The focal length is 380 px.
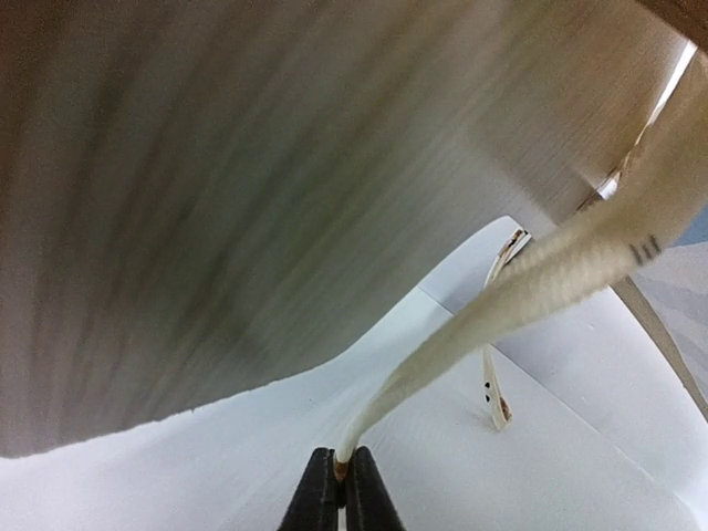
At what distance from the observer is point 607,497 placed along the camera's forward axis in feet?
0.808

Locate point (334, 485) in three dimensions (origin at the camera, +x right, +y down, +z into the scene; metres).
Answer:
(-0.003, 0.050, 0.077)

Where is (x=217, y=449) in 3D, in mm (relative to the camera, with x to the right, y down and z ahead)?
(-54, 77, 141)

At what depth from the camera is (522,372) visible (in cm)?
40.3

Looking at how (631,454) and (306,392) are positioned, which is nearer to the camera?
(306,392)

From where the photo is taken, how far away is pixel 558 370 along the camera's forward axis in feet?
1.309

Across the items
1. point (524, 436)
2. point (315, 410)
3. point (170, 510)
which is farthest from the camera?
point (524, 436)

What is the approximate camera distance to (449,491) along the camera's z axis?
0.184 metres

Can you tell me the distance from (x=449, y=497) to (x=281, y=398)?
0.359 ft

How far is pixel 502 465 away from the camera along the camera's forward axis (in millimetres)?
228

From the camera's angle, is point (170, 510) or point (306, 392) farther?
point (306, 392)

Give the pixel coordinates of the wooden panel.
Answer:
[278, 178]

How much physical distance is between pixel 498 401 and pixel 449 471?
0.127 m

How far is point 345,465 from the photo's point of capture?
8.3cm

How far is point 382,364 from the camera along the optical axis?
267 millimetres

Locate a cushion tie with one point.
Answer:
[465, 321]

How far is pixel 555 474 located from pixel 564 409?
14.9cm

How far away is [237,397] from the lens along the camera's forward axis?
0.172m

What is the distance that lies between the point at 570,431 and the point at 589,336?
0.117 metres
